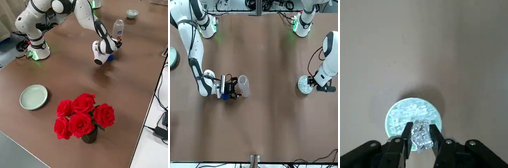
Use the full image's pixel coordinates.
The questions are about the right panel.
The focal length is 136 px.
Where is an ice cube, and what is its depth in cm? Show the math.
Pixel: (422, 137)
Edges: (417, 120), (424, 149)
Size in the image = √((424 − 417)² + (149 − 120)²) = 30 px
Real size ≈ 2.9 cm
Distance from the camera = focal length × real size / size in the image = 136 × 2.9 / 30 = 13.1 cm
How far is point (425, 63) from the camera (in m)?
0.358
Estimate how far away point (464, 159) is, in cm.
9.6
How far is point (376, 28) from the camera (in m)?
0.344
